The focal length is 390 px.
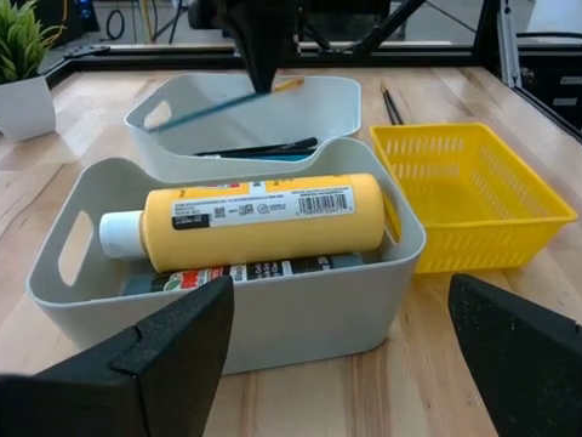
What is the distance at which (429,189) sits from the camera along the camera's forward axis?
1.253ft

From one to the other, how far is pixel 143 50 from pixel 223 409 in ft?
2.296

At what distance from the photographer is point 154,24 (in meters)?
3.506

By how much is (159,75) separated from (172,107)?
11.70 inches

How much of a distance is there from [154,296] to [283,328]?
0.069 meters

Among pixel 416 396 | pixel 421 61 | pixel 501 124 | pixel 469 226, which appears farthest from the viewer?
pixel 421 61

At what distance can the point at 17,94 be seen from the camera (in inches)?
17.66

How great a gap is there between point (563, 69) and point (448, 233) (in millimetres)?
674

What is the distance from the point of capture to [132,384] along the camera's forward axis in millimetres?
57

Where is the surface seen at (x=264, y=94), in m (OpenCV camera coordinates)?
(-0.026, -0.124, 0.395)

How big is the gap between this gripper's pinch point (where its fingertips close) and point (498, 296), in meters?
0.039

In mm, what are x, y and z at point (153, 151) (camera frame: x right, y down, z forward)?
(-115, -56, 334)

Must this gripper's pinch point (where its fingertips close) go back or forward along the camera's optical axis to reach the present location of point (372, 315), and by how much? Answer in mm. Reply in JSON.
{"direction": "forward", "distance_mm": 103}

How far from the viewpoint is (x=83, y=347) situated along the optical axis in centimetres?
19.4

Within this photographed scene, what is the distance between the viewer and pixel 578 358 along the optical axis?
6.0cm

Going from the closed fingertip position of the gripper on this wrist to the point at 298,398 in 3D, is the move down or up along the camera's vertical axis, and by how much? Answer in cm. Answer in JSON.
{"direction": "down", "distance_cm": 8.2}

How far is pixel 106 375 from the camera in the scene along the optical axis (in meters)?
0.058

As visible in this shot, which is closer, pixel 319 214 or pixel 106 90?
pixel 319 214

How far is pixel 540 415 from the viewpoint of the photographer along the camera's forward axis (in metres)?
0.069

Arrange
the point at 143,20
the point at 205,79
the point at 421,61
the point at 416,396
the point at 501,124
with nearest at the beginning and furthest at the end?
the point at 416,396
the point at 205,79
the point at 501,124
the point at 421,61
the point at 143,20

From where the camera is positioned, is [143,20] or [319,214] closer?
[319,214]

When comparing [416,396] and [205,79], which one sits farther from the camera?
[205,79]

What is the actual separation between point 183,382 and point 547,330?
6.8 cm

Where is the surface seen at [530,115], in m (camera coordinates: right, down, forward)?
(0.327, -0.140, 0.520)

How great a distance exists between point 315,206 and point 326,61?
0.539 metres

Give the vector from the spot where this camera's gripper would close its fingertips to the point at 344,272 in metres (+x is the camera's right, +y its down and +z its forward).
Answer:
(0.011, 0.005, 0.075)

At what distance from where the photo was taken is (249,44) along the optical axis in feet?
1.185
